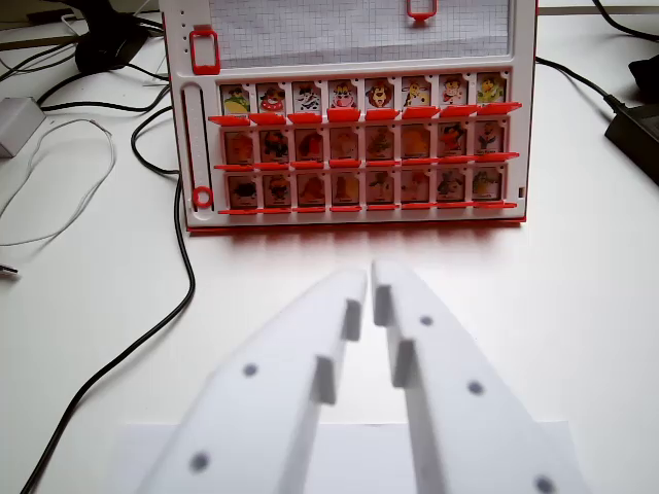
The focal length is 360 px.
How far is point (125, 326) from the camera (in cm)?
28.4
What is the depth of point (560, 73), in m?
0.455
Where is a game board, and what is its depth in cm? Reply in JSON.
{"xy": [355, 113], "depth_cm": 29.3}
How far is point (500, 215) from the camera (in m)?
0.315
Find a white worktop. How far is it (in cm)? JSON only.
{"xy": [578, 309], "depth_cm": 27.2}
